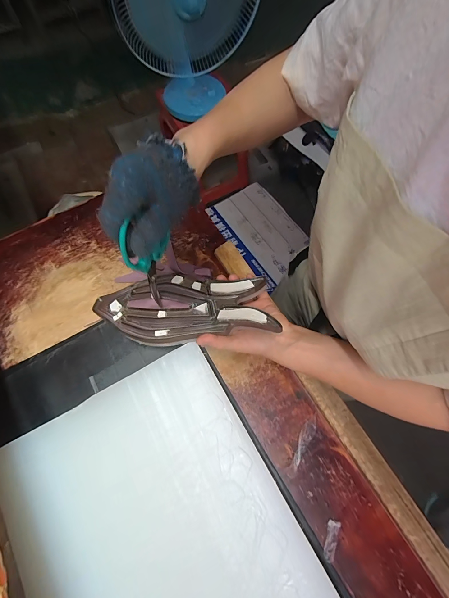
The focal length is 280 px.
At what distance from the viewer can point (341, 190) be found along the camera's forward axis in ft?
0.804

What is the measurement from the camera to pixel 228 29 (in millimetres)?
908

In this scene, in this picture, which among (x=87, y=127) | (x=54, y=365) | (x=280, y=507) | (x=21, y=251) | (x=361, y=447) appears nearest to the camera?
(x=280, y=507)

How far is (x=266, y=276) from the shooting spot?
4.209 ft

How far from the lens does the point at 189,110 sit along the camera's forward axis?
1.081 meters

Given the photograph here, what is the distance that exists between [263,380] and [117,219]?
0.299 meters

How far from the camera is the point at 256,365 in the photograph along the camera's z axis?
424 millimetres

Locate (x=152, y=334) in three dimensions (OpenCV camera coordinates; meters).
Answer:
(-0.101, 0.049, 0.389)

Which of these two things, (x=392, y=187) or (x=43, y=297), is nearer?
(x=392, y=187)

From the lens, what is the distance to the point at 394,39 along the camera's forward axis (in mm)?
190

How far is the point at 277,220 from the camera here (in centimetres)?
143.1

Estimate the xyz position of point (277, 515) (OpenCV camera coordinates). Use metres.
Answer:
(0.062, 0.254, 0.325)

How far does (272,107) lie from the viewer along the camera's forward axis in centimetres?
32.4

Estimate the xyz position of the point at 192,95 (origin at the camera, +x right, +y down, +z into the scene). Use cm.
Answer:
(-12.5, -79.4, 108.2)

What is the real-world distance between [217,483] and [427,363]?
266mm

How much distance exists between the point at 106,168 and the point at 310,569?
2.175 m

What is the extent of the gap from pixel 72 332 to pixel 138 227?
0.887 ft

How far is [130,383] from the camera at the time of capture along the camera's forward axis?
376 millimetres

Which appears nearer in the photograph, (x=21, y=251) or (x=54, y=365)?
(x=54, y=365)

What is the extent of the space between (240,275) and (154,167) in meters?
0.238

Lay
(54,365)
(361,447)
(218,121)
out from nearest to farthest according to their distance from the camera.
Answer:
(218,121)
(361,447)
(54,365)

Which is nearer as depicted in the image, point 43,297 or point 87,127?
point 43,297

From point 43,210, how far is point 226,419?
198.5cm
